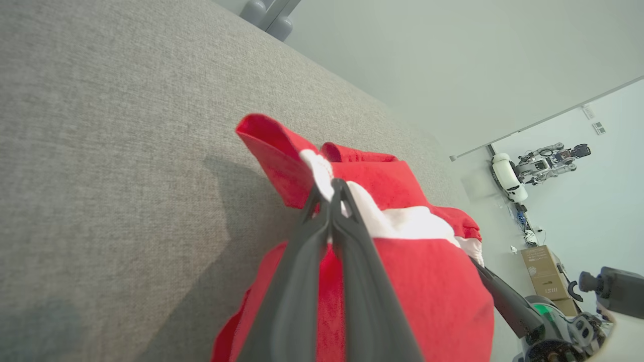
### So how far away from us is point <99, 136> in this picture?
Approximately 10.2 cm

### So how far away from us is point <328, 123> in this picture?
Approximately 23.7 cm

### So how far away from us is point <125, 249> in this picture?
Approximately 9.3 cm

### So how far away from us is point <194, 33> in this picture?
Approximately 16.9 cm

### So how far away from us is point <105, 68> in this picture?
Approximately 11.5 cm

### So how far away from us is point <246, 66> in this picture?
Approximately 19.2 cm

